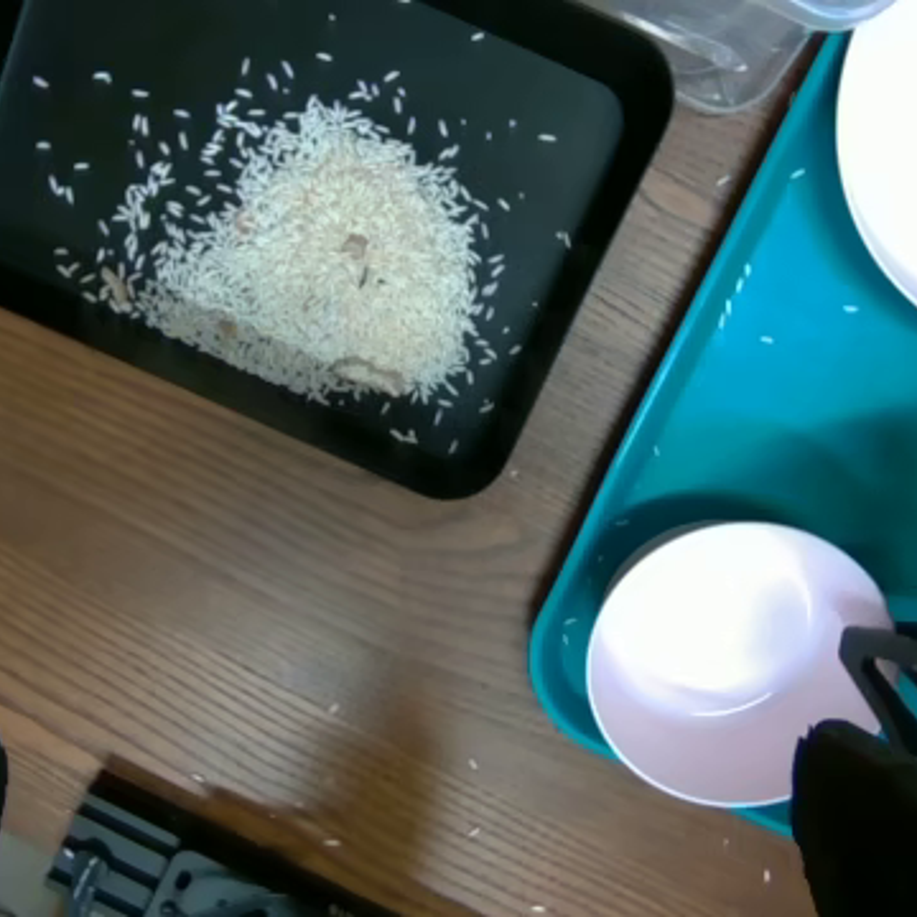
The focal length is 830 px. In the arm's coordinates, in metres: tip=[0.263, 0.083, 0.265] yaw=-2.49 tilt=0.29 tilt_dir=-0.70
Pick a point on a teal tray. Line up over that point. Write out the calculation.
Teal tray: at (834, 421)
Where the gripper would land: (439, 432)
Gap right in the picture ~ 0.165 m
Gap up in the picture ~ 0.009 m
Picture right, in the arm's axes = (cos(yaw), sin(yaw)) = (cos(-2.49), sin(-2.49)) = (-0.795, -0.606)
Picture up, in the arm's axes = (-sin(yaw), cos(yaw)) = (0.606, -0.795)
Move = gap right * picture right + gap up * picture up = 0.165 * (-0.795, -0.606) + 0.009 * (0.606, -0.795) = (-0.126, -0.107) m
Goal = tip + move = (0.263, 0.083) + (-0.126, -0.107) = (0.137, -0.024) m
Length of the move = sqrt((-0.126)**2 + (-0.107)**2) = 0.165 m
Lined up before the move (within 0.02 m)? 0.165 >= 0.02, so no
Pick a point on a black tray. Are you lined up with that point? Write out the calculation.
Black tray: at (561, 72)
Where the gripper would land: (439, 432)
Gap right in the picture ~ 0.045 m
Gap up in the picture ~ 0.146 m
Picture right, in the arm's axes = (cos(yaw), sin(yaw)) = (cos(-2.49), sin(-2.49)) = (-0.795, -0.606)
Picture up, in the arm's axes = (-sin(yaw), cos(yaw)) = (0.606, -0.795)
Move = gap right * picture right + gap up * picture up = 0.045 * (-0.795, -0.606) + 0.146 * (0.606, -0.795) = (0.053, -0.143) m
Goal = tip + move = (0.263, 0.083) + (0.053, -0.143) = (0.316, -0.060) m
Length of the move = sqrt(0.053**2 + (-0.143)**2) = 0.153 m
Lined up (within 0.02 m)? 0.153 >= 0.02, so no
